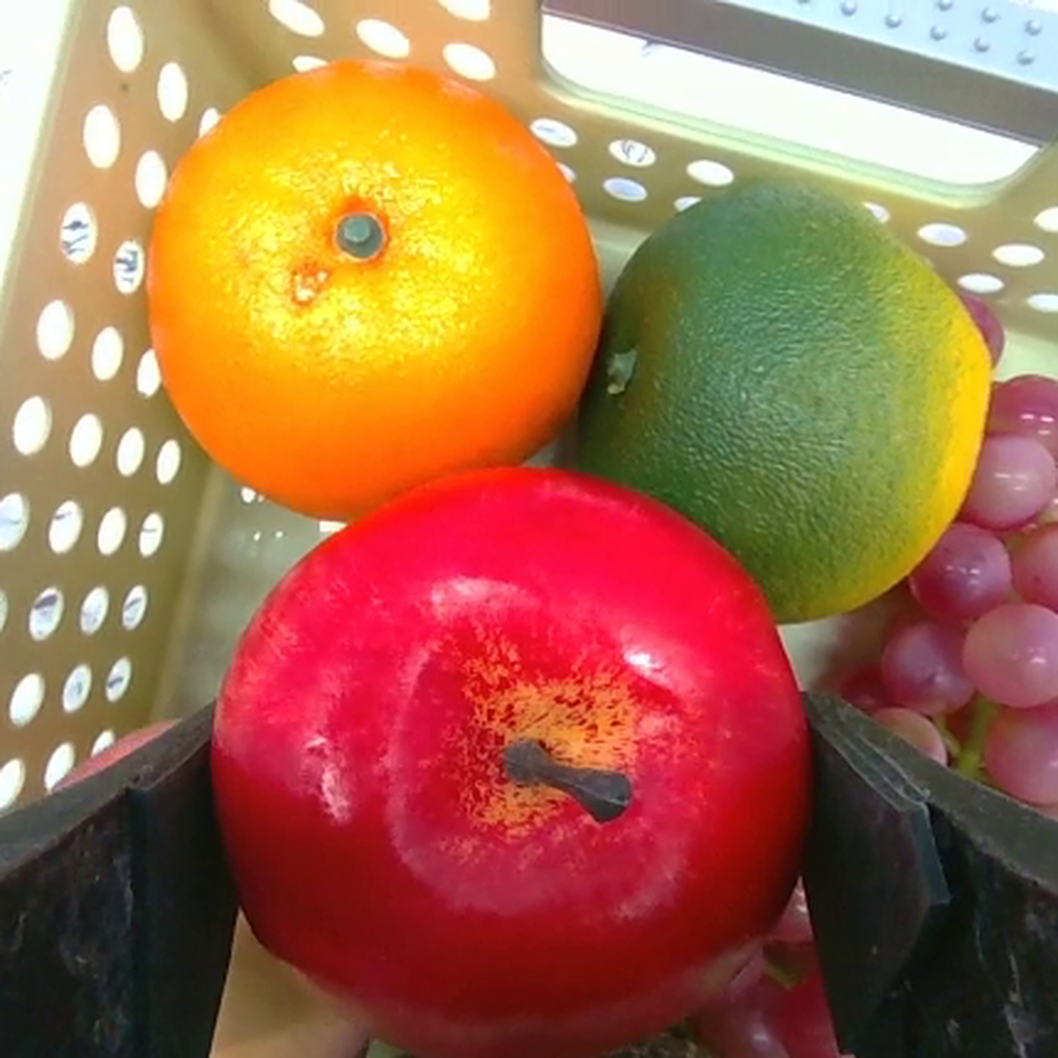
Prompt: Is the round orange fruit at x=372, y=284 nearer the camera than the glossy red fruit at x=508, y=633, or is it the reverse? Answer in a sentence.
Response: When the round orange fruit at x=372, y=284 and the glossy red fruit at x=508, y=633 are compared by distance to the camera, the closer is the glossy red fruit.

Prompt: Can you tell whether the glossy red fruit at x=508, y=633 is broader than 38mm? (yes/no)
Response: Yes.

